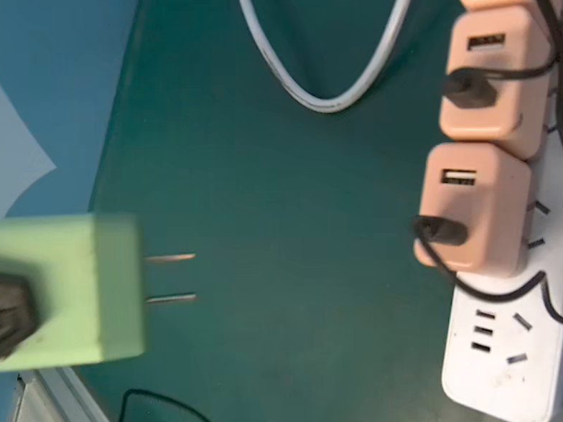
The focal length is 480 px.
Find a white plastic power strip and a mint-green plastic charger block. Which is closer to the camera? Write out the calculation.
White plastic power strip: at (508, 350), depth ≈ 19.4 cm
Mint-green plastic charger block: at (77, 254), depth ≈ 12.7 cm
Comparison: 12.7 < 19.4
Closer: mint-green plastic charger block
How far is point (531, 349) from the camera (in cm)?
18.8
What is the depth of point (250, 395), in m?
0.316
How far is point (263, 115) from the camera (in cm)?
33.1
